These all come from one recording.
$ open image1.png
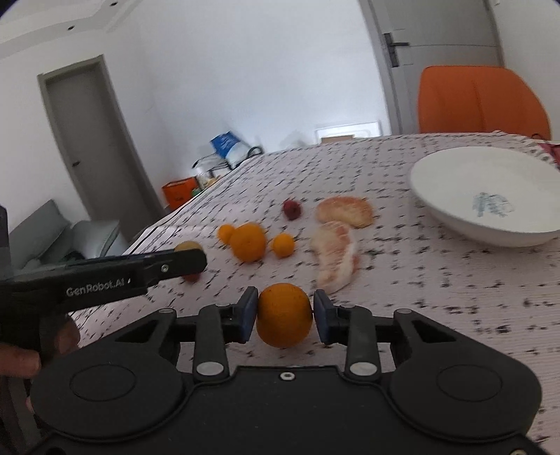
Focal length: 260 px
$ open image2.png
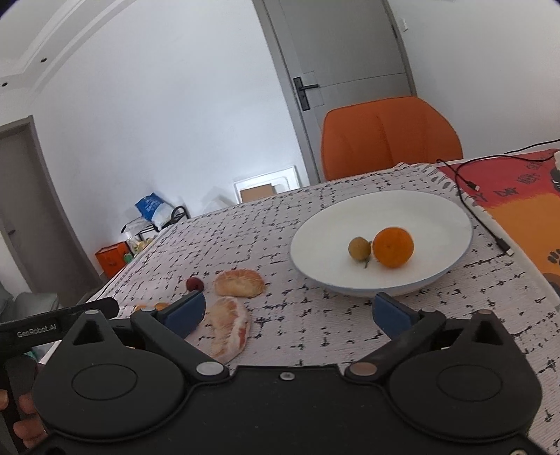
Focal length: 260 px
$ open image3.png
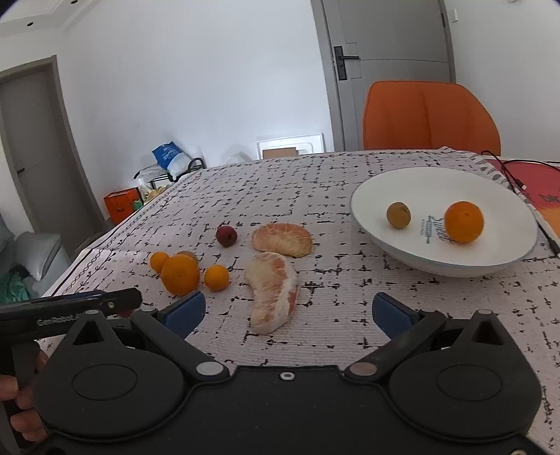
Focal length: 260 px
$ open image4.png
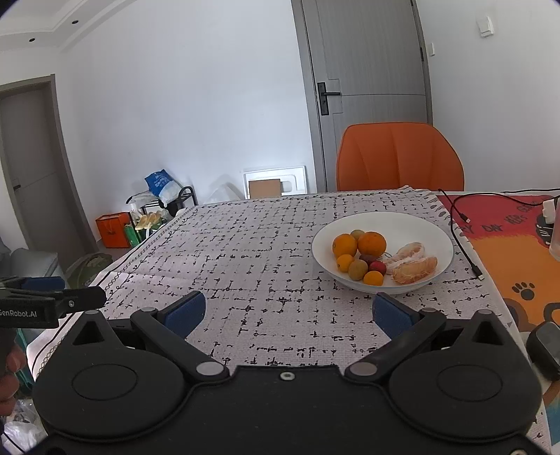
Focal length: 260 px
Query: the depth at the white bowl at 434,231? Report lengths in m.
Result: 0.362
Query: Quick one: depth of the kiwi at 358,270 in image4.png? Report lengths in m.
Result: 0.329
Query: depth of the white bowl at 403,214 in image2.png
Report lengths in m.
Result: 0.326
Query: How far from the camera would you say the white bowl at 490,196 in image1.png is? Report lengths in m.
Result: 0.237
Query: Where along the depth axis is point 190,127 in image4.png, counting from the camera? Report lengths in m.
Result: 1.871
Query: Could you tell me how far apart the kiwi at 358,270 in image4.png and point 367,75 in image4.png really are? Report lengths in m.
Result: 1.679
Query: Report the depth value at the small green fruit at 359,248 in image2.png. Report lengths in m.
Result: 0.282
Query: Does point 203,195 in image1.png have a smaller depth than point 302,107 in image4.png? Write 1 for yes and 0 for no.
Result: 1
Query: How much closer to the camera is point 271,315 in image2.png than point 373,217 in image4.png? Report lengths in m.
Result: 0.175
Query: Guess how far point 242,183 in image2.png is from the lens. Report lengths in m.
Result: 1.887
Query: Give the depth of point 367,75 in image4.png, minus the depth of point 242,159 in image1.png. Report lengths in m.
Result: -0.508
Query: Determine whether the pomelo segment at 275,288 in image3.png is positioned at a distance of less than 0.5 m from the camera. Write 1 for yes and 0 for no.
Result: 1
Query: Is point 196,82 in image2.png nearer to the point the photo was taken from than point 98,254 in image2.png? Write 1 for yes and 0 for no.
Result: 1
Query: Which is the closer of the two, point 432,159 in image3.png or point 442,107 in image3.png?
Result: point 432,159 in image3.png
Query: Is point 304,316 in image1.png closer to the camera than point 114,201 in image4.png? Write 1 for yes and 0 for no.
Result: 1
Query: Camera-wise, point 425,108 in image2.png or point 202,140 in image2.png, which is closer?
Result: point 425,108 in image2.png
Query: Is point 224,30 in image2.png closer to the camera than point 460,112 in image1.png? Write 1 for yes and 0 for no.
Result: 0
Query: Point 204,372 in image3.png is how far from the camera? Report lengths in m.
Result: 0.055
